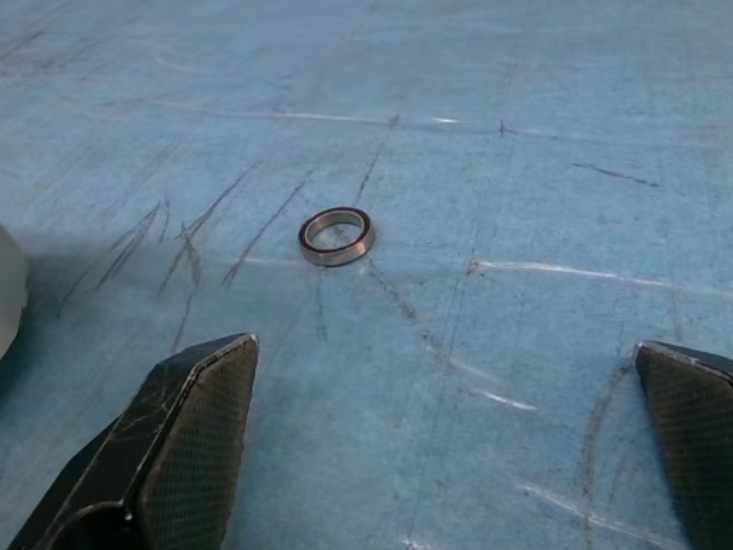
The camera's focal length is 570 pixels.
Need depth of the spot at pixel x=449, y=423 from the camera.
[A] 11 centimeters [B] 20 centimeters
[A] 11 centimeters
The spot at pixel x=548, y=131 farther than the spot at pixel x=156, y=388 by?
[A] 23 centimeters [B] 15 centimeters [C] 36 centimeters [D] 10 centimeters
[D] 10 centimeters
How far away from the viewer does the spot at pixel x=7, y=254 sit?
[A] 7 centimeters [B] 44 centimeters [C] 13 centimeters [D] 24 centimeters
[C] 13 centimeters
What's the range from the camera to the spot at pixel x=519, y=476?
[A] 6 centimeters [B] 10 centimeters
[B] 10 centimeters
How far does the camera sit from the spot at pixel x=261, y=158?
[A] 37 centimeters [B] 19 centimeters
[B] 19 centimeters
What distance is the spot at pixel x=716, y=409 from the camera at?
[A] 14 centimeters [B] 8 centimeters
[B] 8 centimeters
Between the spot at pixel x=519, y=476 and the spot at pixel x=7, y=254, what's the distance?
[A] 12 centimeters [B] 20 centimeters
[A] 12 centimeters
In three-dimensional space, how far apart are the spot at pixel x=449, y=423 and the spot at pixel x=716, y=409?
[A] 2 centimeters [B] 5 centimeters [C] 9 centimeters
[B] 5 centimeters
